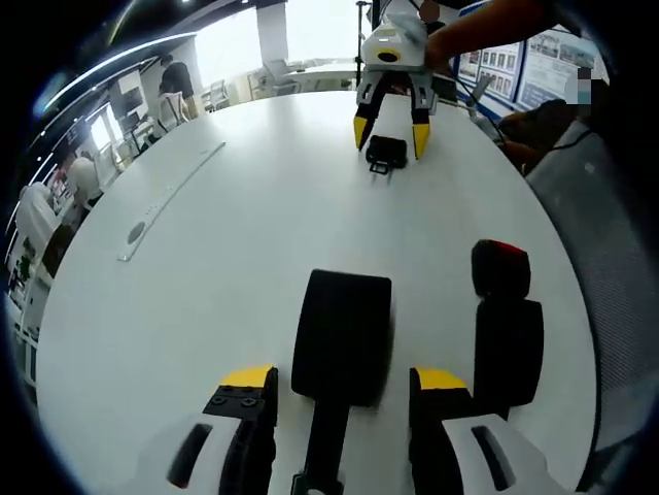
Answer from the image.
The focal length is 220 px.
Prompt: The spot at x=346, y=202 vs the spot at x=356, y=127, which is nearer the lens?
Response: The spot at x=346, y=202 sits closer.

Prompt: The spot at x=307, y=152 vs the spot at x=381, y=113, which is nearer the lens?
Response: The spot at x=307, y=152 sits closer.

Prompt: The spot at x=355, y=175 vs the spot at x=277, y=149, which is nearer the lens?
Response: The spot at x=355, y=175 sits closer.

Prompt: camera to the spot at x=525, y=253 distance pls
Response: The spot at x=525, y=253 sits about 0.136 metres away.

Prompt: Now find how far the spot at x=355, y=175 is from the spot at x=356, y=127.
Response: 0.078 metres or so.

